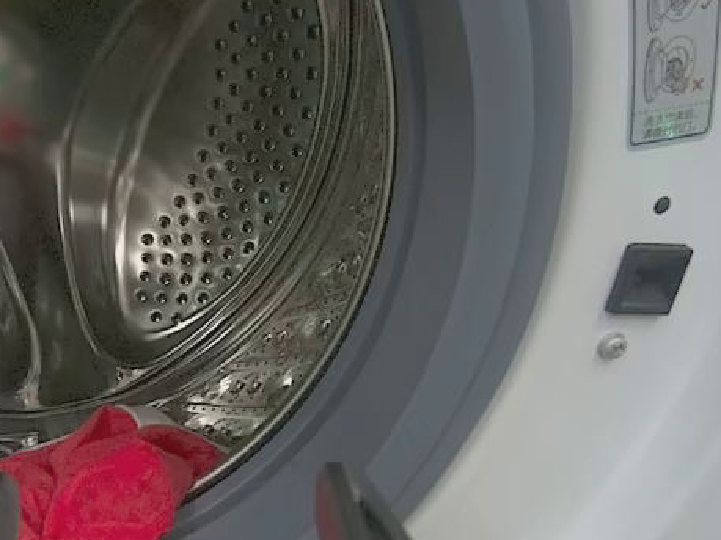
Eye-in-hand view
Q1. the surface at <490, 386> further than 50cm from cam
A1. no

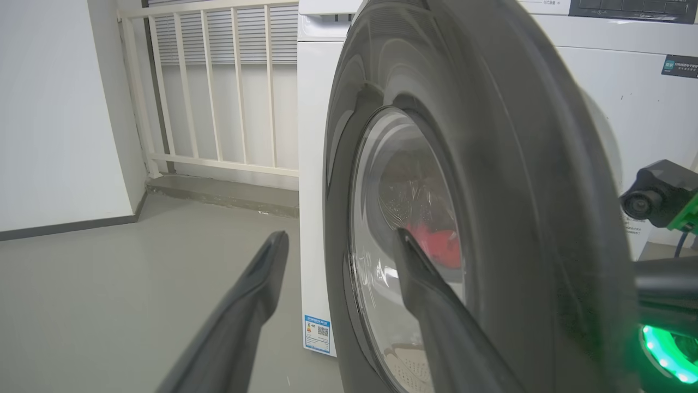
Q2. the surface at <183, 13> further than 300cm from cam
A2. no

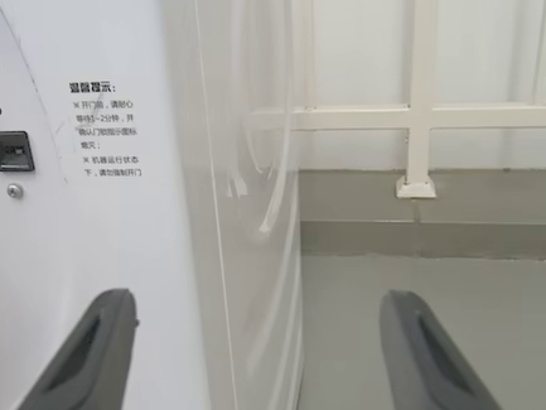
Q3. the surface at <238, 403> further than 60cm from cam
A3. no

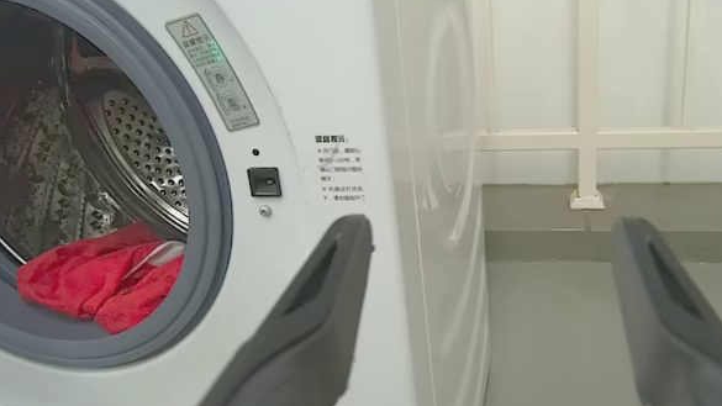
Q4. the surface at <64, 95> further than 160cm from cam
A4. no

